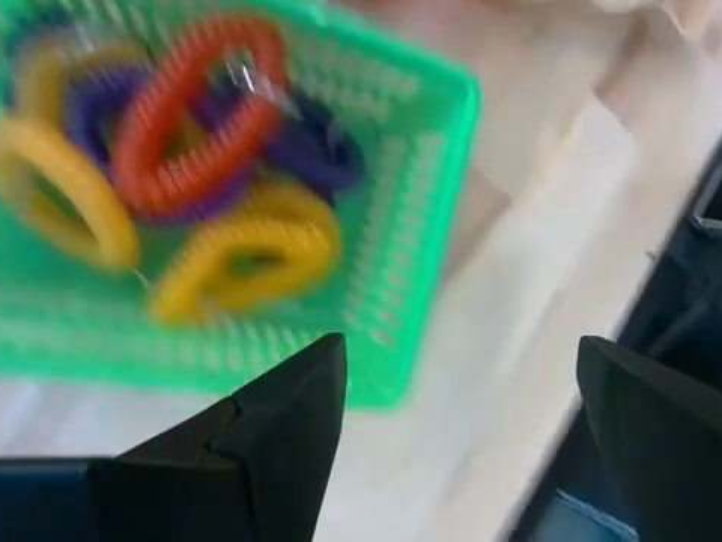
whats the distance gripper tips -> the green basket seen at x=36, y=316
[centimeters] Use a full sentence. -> Measured from the fingertips, the green basket seen at x=36, y=316 is 12.4 cm away.
